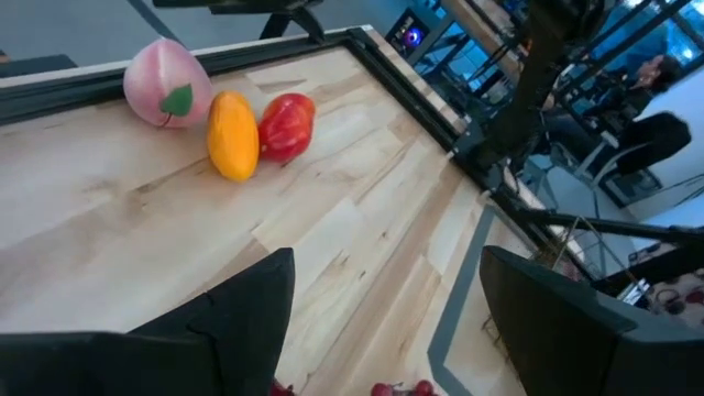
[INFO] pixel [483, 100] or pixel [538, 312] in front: pixel [538, 312]
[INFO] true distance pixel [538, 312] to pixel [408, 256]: 41.3 cm
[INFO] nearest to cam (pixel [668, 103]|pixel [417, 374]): pixel [417, 374]
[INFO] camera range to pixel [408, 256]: 48.6 cm
